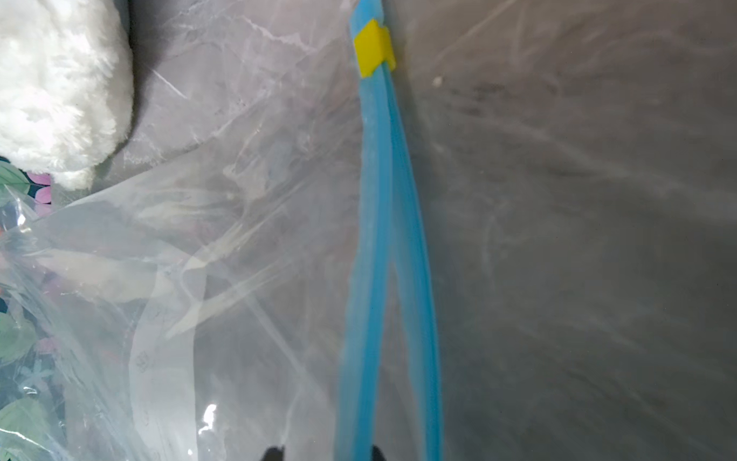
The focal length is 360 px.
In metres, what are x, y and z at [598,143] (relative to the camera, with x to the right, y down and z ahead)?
(0.053, -0.019, 0.094)

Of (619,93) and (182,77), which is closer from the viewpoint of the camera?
(619,93)

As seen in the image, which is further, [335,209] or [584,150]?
[335,209]

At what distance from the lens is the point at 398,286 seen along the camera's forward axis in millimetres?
118

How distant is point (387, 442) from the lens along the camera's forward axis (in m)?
0.12

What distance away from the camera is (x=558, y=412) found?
9.5 cm

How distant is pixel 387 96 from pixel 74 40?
0.550 ft

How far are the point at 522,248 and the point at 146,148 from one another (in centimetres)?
22.7

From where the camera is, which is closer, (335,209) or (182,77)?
(335,209)

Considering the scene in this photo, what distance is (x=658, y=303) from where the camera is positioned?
0.09 meters

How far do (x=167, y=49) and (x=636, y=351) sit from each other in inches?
9.87

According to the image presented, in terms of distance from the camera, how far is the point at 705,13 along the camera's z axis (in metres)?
0.09

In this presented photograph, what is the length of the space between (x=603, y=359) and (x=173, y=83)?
23.1 centimetres

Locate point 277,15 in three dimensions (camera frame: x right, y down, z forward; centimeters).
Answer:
(-4.0, -8.5, 15.7)

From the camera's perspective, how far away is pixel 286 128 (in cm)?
15.2

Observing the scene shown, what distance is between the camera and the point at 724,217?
82mm

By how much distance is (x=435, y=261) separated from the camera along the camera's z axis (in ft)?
0.37

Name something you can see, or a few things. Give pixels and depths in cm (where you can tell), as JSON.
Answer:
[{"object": "blue zip strip", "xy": [373, 215]}, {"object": "clear zipper bag", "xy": [161, 300]}, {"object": "yellow slider", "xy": [373, 47], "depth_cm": 12.4}]
